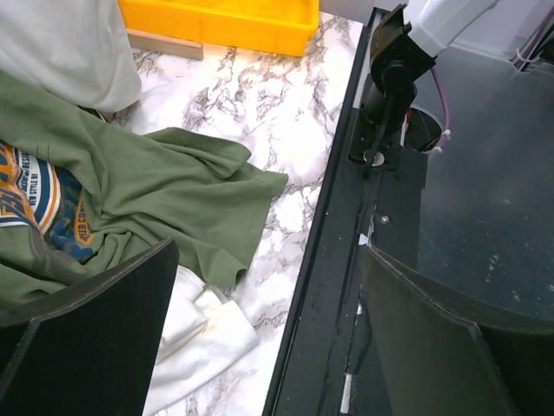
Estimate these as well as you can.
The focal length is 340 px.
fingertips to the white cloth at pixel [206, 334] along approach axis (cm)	3.8
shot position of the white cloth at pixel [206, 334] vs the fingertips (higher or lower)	lower
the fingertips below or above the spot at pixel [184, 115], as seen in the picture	below
